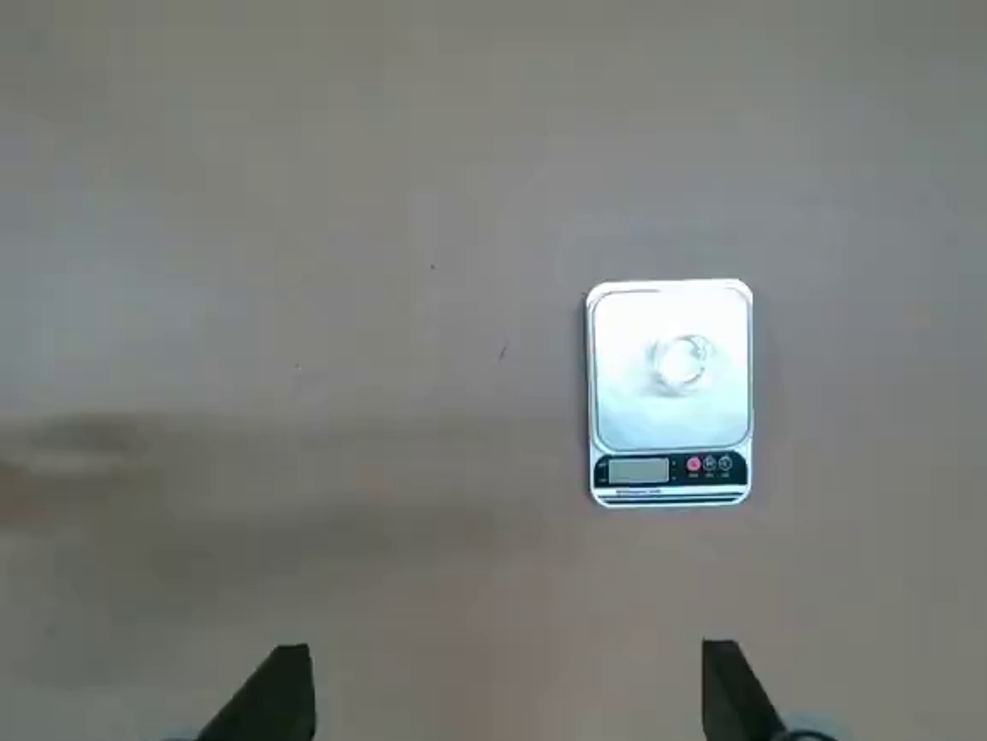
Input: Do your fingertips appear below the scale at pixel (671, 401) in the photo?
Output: Yes.
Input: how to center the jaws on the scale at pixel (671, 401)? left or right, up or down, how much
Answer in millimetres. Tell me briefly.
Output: Shift 114 millimetres right and 16 millimetres up.
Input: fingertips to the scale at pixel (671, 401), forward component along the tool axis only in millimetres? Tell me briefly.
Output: Roughly 431 millimetres.
